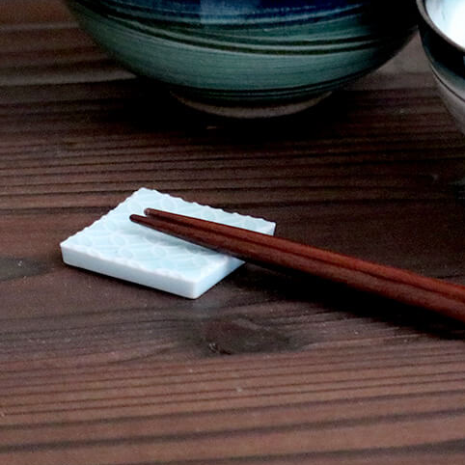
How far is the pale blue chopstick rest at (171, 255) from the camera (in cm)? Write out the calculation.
Endpoints: (61, 251), (274, 224)
True size ≈ 5.9 cm
Size in pixels = √((274 - 61)² + (251 - 224)²) = 215 px
Focal length ≈ 2570 px
Distance = focal length · true size / size in pixels = 2570 · 5.9 / 215 = 70.5 cm
